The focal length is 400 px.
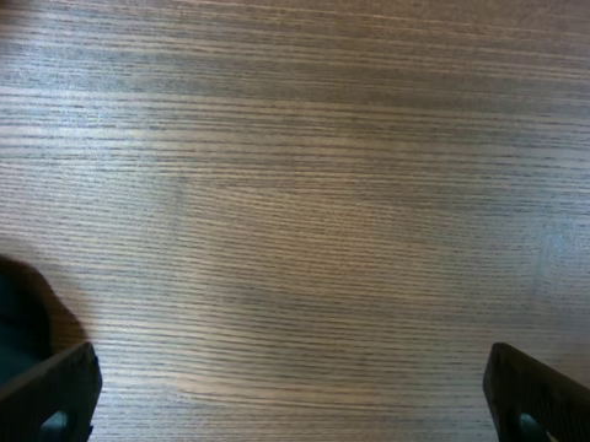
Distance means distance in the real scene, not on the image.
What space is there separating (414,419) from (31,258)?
0.187 meters

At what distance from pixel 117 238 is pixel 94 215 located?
13mm

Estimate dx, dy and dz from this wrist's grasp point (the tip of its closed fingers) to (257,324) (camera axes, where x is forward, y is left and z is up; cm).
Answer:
(8.1, 1.6, -1.2)

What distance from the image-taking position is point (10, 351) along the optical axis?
143mm

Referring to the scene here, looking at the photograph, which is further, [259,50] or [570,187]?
[570,187]

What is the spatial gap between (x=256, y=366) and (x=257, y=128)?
0.105 metres

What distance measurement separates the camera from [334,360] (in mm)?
182

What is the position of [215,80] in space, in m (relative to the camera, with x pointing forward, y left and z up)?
(0.156, 0.031, 0.055)

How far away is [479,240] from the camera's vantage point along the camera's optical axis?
0.579 feet

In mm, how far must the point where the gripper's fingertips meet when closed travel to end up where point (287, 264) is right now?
78

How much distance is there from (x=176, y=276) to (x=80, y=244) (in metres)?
0.041

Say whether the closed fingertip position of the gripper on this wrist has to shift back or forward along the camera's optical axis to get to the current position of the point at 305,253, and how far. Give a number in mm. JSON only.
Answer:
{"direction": "forward", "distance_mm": 76}

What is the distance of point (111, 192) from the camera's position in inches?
6.31

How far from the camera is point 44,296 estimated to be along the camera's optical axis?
166 millimetres

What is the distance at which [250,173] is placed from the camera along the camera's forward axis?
0.163m

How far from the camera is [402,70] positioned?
6.31 inches

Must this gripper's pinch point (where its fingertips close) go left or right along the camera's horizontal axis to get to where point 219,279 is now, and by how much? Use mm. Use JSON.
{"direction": "left", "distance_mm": 32}

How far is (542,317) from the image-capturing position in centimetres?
18.7

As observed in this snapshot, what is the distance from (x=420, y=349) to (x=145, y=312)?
125 mm

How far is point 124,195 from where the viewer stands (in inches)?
6.34

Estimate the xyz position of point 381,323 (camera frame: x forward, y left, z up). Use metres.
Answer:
(0.180, -0.039, -0.046)

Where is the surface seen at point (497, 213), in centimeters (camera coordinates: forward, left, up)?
(17.5, -8.9, 0.4)

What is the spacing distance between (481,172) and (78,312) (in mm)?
182
